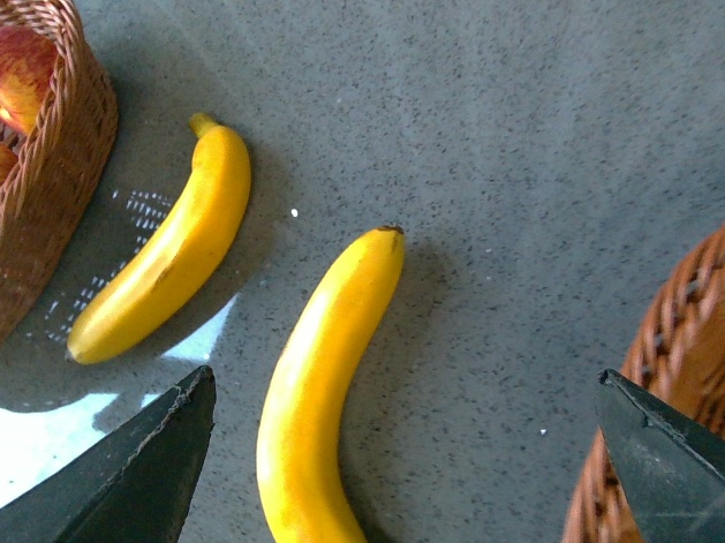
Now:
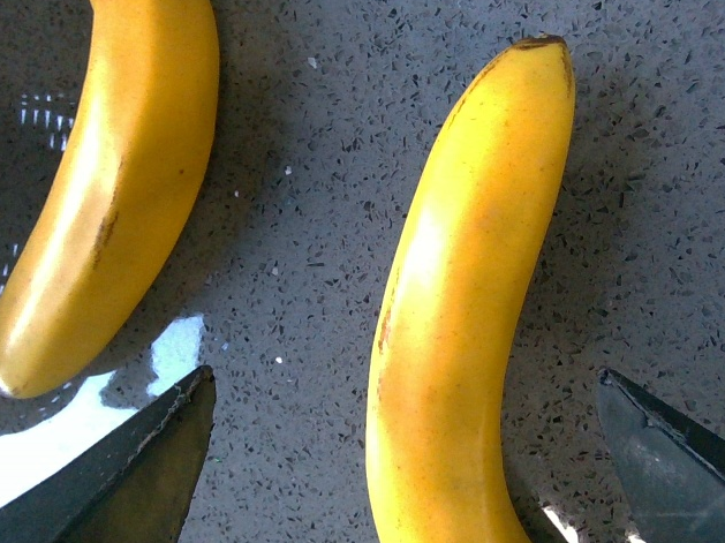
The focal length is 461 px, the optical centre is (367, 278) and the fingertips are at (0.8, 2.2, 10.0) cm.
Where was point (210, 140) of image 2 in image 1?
[231, 240]
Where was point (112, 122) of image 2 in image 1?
[184, 223]
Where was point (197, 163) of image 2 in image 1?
[221, 251]
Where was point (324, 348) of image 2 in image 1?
[261, 367]
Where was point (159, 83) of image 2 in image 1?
[213, 209]
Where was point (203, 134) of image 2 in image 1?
[228, 237]
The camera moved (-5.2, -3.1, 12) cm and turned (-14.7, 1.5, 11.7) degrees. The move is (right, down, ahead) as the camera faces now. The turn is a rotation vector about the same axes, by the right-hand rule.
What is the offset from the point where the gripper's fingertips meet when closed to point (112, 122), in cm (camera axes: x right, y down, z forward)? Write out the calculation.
In image 1: (184, 223)
Lens distortion: small
Corrected for the turn = (184, 223) rotated by (14.7, -1.5, -11.7) degrees = (139, 140)
Disparity in x = 139 − 112 = 27 px
Pixels from centre = 139 − 367 = -228 px
Depth = (focal length × move right − pixels from centre × move ahead) ÷ disparity = (461 × (-5.2) − (-228) × 12) ÷ 27 = (-2397.2 − (-2736)) ÷ 27 = 338.8 ÷ 27 = 12.5 cm
Right of the camera = (x − centre x) × depth ÷ focal length = (112 − 367) × 12.5 ÷ 461 = -6.9 cm
Down from the camera = (y − centre y) × depth ÷ focal length = (122 − 278) × 12.5 ÷ 461 = -4.2 cm
From the fingertips = (right, down, depth) − fingertips = (-6.9, -4.2, 12.5) − (0.8, 2.2, 10.0) = (-7.7, -6.4, 2.5) cm
Between the fingers? no
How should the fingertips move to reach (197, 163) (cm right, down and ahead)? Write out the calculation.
In image 1: (221, 251)
Lens distortion: small, but the shift is too small to rely on once the turn is undone
Depth ≈ 15.8 cm
Right of the camera = (x − centre x) × depth ÷ focal length = (197 − 367) × 15.8 ÷ 461 = -5.8 cm
Down from the camera = (y − centre y) × depth ÷ focal length = (163 − 278) × 15.8 ÷ 461 = -3.9 cm
From the fingertips = (right, down, depth) − fingertips = (-5.8, -3.9, 15.8) − (0.8, 2.2, 10.0) = (-6.6, -6.1, 5.8) cm
Between the fingers? no
